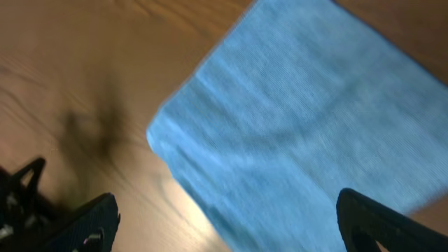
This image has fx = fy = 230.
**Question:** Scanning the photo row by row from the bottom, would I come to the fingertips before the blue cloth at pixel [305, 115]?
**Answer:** Yes

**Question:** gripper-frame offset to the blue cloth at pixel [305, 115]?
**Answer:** Right: 10.1 centimeters, down: 3.4 centimeters, forward: 18.6 centimeters

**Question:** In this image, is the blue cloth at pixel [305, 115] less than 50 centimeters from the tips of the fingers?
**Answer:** Yes

